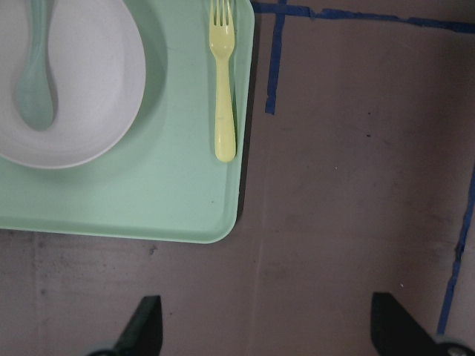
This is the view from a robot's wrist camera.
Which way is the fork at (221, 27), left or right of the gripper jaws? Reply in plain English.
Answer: Pretty sure it's left.
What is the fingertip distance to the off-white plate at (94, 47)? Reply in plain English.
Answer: approx 30.4 centimeters
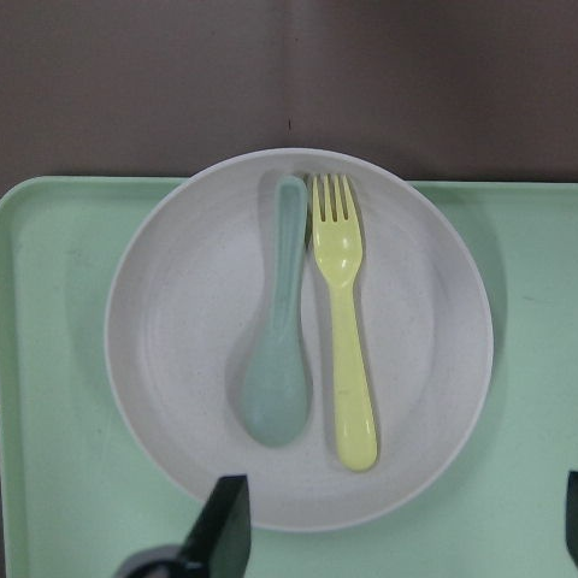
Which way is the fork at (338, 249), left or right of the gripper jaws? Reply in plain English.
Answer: Pretty sure it's left.
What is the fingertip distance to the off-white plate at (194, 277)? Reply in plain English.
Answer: approx 18.9 centimeters
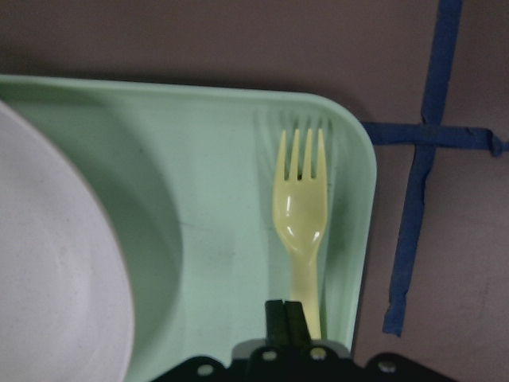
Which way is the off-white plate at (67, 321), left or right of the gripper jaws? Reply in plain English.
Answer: Pretty sure it's left.
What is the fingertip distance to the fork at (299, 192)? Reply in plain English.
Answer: approx 5.9 centimeters
